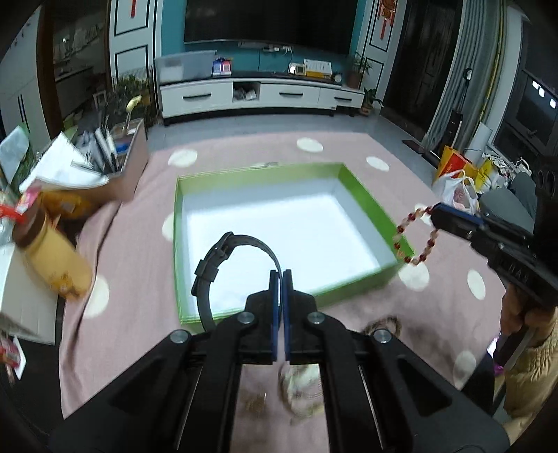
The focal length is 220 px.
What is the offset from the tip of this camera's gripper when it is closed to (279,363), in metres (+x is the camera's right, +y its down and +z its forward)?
(0.000, 0.123, 0.069)

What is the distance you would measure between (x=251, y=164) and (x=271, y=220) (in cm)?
16.9

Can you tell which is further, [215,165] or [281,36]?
[281,36]

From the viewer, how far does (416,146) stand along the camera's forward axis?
6.345ft

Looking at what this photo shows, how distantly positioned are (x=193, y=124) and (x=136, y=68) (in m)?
0.832

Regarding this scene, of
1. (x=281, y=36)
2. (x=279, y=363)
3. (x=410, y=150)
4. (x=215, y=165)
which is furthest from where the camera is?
(x=410, y=150)

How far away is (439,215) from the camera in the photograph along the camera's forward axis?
0.143 metres

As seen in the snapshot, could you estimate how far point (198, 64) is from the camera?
1264 millimetres

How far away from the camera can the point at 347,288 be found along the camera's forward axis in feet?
0.709

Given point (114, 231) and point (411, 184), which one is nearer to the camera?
point (114, 231)

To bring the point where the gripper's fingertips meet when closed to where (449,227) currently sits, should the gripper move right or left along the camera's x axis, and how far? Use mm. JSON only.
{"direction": "right", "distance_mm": 141}

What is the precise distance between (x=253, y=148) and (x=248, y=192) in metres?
0.204

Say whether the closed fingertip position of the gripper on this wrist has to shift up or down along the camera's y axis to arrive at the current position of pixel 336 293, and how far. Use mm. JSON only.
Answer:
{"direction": "down", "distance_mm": 42}

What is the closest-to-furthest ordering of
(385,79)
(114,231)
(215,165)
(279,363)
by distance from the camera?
(279,363) < (114,231) < (215,165) < (385,79)

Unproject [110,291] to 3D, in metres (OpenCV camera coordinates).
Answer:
(-0.232, 0.097, 0.216)

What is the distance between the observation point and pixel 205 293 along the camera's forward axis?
0.115 meters

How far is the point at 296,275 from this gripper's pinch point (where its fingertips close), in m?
0.157

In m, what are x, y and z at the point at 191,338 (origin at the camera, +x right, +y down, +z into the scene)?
(-0.033, 0.044, 0.067)

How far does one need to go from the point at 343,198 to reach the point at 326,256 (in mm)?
126

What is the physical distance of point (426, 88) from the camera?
188.1cm

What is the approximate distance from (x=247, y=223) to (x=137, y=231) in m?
0.184

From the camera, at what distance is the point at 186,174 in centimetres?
40.2

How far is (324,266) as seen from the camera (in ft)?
0.964

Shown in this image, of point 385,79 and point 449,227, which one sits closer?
point 449,227

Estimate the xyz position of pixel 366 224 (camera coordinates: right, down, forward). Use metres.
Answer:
(0.140, 0.006, 0.325)

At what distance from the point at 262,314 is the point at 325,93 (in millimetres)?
2212

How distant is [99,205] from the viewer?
29.5 centimetres
